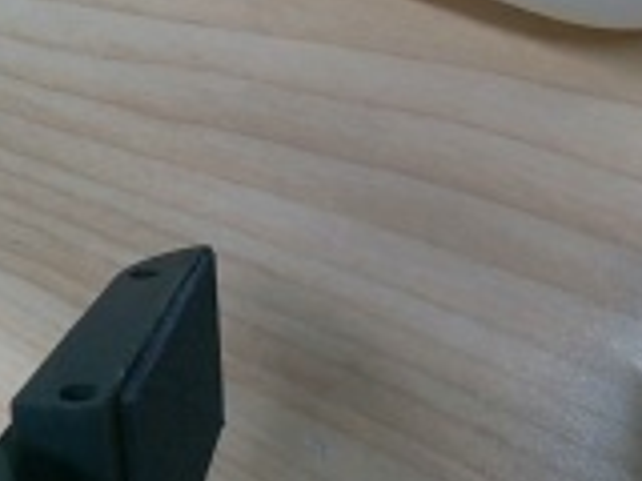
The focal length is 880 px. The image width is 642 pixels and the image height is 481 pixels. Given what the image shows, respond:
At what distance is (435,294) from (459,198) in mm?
16

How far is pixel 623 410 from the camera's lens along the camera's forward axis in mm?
109

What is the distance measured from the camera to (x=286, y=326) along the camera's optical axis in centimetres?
12.1

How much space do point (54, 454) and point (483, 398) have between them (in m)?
0.060

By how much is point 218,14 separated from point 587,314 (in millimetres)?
79

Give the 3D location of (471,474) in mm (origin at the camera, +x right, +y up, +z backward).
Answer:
(19, -30, -108)

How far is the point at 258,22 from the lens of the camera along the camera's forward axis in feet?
0.483

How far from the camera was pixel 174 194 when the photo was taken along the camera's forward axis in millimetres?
133

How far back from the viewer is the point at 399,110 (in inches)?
5.34

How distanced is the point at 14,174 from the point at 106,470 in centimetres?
8.0

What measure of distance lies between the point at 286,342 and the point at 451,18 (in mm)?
61

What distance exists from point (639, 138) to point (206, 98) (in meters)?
0.067

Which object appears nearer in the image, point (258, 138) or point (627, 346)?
point (627, 346)

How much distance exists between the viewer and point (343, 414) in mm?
114

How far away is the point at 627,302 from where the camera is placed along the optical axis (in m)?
0.116

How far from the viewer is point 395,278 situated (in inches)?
4.81

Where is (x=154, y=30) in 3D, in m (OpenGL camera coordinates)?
(-0.027, 0.035, -0.149)

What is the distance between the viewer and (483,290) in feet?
0.392

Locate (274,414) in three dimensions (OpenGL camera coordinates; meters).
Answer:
(-0.006, -0.023, -0.115)

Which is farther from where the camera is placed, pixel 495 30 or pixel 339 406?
pixel 495 30
